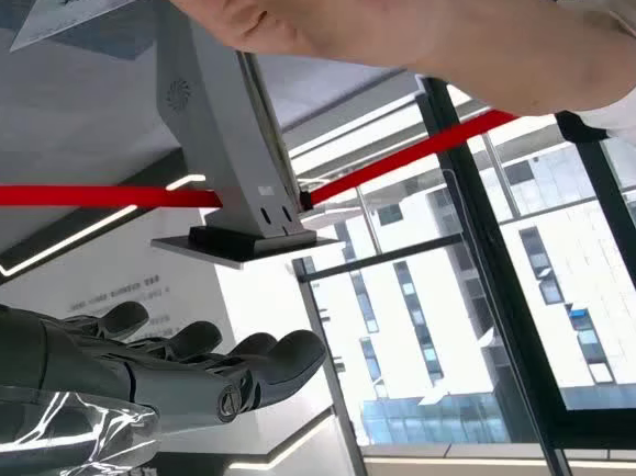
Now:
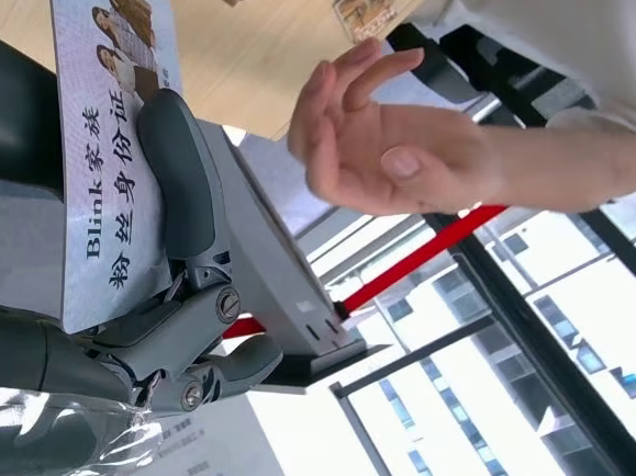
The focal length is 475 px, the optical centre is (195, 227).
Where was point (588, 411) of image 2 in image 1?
[518, 336]
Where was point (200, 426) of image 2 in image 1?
[167, 284]
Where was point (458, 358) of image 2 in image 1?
[423, 268]
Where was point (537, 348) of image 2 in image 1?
[494, 273]
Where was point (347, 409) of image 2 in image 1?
[306, 293]
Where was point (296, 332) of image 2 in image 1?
[248, 213]
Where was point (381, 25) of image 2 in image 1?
out of view
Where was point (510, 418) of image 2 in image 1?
[452, 328]
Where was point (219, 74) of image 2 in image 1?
out of view
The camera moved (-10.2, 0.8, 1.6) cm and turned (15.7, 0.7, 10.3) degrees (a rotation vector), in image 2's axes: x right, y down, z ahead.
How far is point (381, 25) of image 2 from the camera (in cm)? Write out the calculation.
Match in image 1: out of view, so can't triangulate
Depth by eye ≈ 52.2 cm
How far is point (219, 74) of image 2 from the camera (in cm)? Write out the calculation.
Match in image 1: out of view, so can't triangulate
Depth by eye ≈ 48.1 cm
